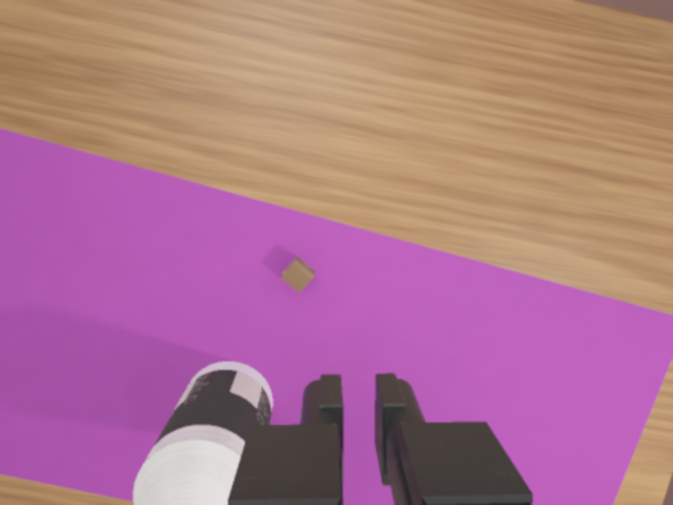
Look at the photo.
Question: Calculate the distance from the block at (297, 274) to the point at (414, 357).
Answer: 4.7 in

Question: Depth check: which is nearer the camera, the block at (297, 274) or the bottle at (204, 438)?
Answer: the bottle

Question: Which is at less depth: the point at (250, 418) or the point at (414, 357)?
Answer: the point at (250, 418)

